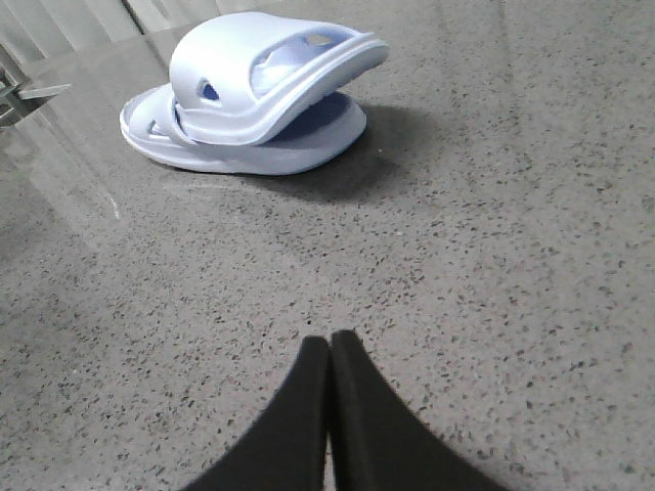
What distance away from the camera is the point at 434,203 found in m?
0.257

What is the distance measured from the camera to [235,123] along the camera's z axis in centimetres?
27.7

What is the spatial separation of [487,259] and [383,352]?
6.1cm

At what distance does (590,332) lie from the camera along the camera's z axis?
6.83 inches

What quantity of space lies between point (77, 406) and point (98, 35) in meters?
1.001

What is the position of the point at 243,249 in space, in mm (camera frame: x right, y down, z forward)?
(-51, 8, 290)

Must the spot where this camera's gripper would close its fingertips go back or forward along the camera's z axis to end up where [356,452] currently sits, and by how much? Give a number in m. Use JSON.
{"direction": "back", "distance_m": 0.048}

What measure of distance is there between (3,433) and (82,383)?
0.043 meters

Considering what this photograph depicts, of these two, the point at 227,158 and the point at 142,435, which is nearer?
the point at 142,435

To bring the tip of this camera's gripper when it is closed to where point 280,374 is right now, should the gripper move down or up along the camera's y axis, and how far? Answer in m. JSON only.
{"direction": "down", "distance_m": 0.027}

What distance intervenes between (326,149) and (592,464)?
222mm

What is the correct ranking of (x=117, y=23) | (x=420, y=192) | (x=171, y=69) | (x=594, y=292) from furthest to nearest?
(x=117, y=23), (x=171, y=69), (x=420, y=192), (x=594, y=292)

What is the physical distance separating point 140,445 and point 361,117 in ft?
0.755

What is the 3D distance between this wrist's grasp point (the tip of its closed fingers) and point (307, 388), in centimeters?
3.0

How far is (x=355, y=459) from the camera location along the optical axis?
2.68 inches

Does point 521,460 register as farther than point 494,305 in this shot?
No

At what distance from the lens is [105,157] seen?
0.503 meters

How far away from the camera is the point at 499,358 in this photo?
179 mm

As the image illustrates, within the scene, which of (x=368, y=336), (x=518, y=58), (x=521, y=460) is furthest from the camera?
(x=518, y=58)

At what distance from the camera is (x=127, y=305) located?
29.1cm

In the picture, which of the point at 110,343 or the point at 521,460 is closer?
the point at 521,460

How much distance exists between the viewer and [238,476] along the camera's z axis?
64 millimetres

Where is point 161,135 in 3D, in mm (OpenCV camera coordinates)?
(-134, -78, 395)

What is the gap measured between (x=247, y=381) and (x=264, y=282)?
59 mm

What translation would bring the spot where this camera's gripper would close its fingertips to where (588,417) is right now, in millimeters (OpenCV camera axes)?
(77, 23, 36)

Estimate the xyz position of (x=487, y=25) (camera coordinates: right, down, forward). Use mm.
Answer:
(123, -166, 398)

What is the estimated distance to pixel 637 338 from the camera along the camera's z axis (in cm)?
16.6
